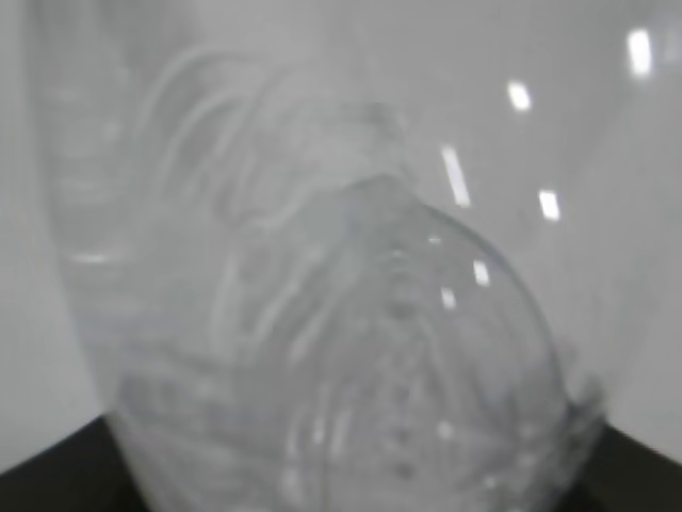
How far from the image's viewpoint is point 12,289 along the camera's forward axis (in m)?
0.300

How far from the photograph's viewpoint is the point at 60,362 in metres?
0.292

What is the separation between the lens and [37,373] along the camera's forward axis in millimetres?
291

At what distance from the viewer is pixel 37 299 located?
298 mm

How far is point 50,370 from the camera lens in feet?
0.956

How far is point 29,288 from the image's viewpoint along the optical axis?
299mm

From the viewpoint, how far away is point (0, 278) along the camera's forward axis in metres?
0.302

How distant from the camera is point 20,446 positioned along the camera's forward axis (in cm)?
28.1

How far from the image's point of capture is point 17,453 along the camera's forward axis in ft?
0.921
